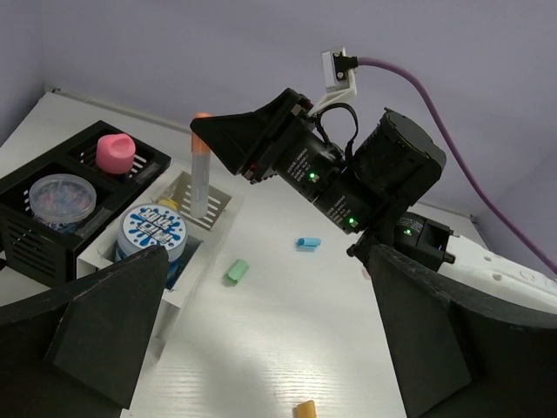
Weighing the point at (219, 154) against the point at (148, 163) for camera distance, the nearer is the point at (219, 154).
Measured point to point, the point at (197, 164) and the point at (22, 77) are 44 cm apart.
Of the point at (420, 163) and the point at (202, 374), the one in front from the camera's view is the point at (420, 163).
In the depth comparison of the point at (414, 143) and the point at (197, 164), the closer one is the point at (414, 143).
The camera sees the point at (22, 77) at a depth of 57 cm.
